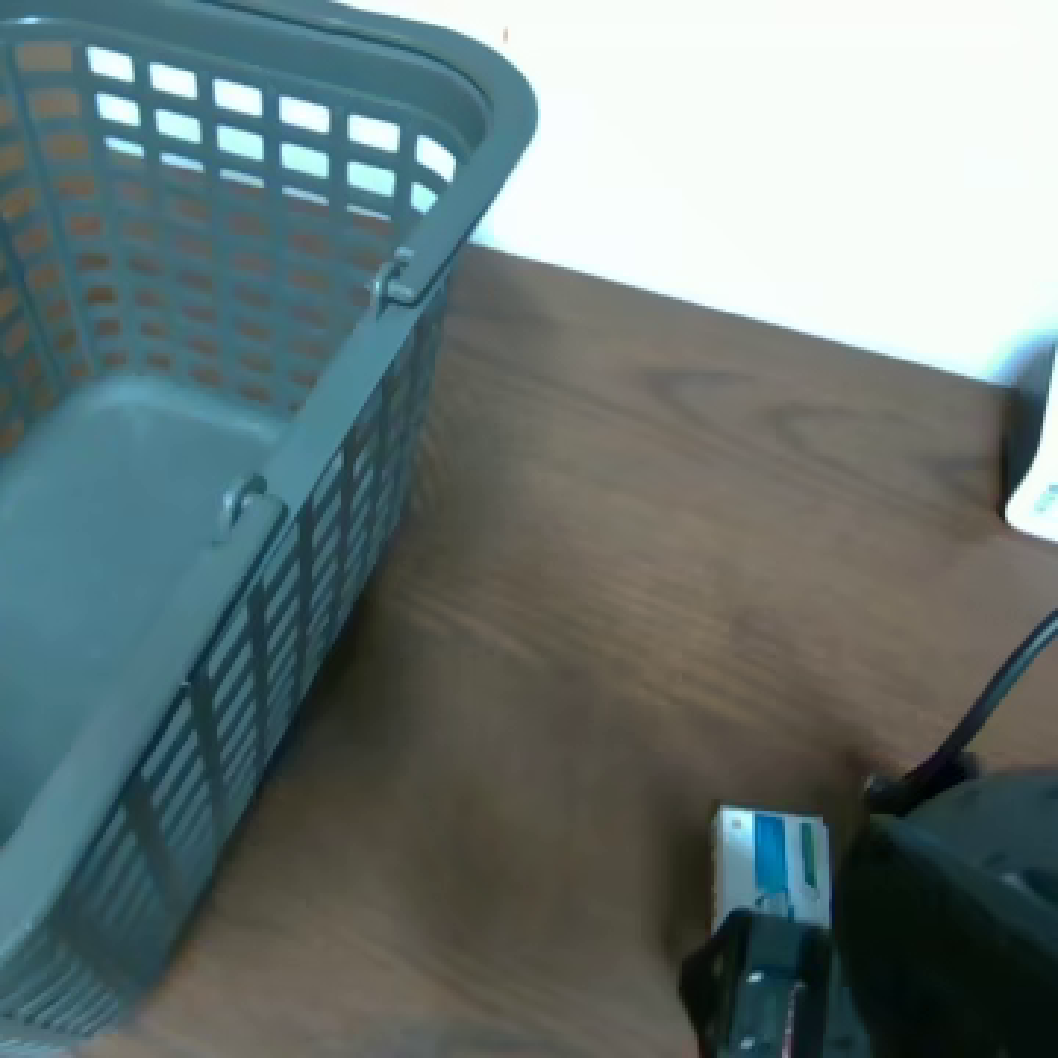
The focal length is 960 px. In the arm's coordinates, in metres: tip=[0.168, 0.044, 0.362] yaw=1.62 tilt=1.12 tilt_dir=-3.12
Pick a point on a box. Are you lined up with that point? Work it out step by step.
Box: at (771, 862)
Going straight down, the gripper lands: below the picture
Error right in the picture ≈ 0.192 m
Error up in the picture ≈ 0.121 m
Picture right, in the arm's axes = (cos(yaw), sin(yaw)) = (cos(1.62), sin(1.62)) = (-0.049, 0.999)
Picture up, in the arm's axes = (-sin(yaw), cos(yaw)) = (-0.999, -0.049)
Move = error right · picture right + error up · picture up = 0.192 · (-0.049, 0.999) + 0.121 · (-0.999, -0.049) = (-0.130, 0.186) m
New position = tip + move = (0.168, 0.044) + (-0.130, 0.186) = (0.038, 0.230) m
Length of the move = √((-0.130)² + 0.186²) = 0.227 m
Lined up (within 0.02 m)? 0.227 ≥ 0.02, so no
